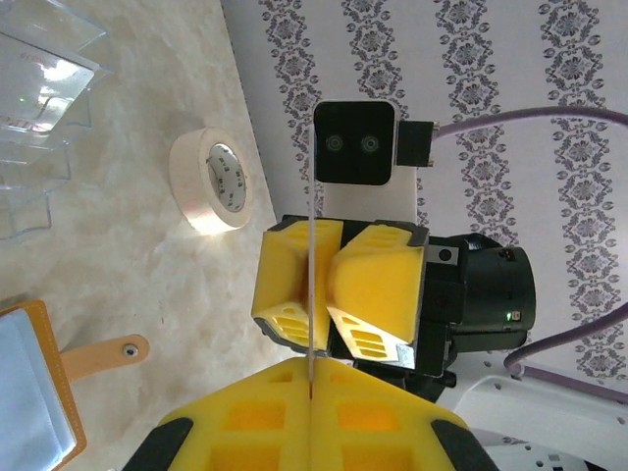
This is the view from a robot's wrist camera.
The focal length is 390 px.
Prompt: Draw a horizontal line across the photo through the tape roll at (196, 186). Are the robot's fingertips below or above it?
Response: below

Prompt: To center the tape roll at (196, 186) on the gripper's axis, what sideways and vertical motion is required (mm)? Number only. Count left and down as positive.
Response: [+114, +51]

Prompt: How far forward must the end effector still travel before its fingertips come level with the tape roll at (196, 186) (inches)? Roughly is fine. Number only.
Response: 12

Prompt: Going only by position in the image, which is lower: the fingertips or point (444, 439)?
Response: point (444, 439)

